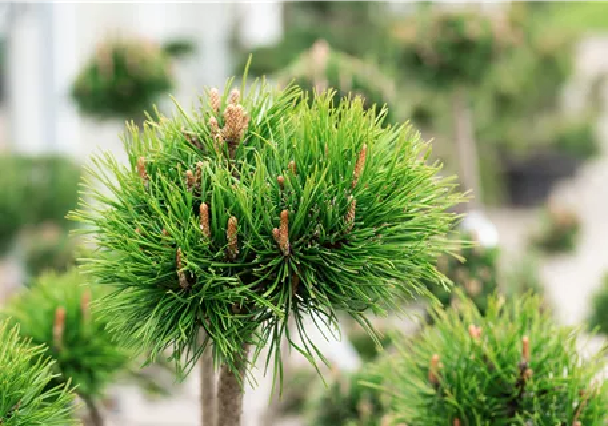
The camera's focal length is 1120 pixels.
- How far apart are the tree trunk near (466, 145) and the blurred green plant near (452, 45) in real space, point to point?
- 0.45 meters
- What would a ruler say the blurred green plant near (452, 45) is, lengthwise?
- 0.33 meters
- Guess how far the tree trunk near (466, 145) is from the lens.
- 3.46 meters
